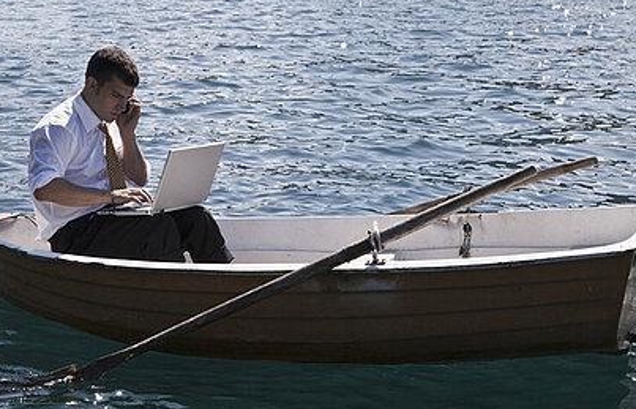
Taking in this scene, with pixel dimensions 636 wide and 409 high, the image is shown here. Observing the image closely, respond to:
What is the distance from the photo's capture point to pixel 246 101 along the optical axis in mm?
18613

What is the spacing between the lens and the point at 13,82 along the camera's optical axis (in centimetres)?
1946

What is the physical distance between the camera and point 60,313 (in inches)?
339

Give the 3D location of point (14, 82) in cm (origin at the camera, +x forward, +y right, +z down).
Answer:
(1946, -494, -198)

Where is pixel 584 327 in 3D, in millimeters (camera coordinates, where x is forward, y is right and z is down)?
(7543, 1686, 778)

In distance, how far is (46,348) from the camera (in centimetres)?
851

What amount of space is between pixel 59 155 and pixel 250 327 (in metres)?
1.73

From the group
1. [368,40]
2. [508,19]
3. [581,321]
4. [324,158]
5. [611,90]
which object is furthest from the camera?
[508,19]

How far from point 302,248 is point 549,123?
8510 millimetres

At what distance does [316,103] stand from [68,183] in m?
10.8

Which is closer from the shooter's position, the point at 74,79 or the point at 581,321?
the point at 581,321

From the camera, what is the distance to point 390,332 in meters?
7.69

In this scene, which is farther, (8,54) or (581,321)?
(8,54)

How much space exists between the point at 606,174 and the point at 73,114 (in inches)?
307

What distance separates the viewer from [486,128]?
662 inches

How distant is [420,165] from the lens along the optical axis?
48.0ft

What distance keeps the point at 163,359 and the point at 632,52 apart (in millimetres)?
18223

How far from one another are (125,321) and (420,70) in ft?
48.0

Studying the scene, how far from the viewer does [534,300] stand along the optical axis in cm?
746

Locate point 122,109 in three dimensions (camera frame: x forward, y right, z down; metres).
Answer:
(8.12, -1.33, -0.64)

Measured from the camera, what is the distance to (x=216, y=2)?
34.0 meters

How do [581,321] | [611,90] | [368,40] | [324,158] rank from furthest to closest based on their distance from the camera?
[368,40], [611,90], [324,158], [581,321]
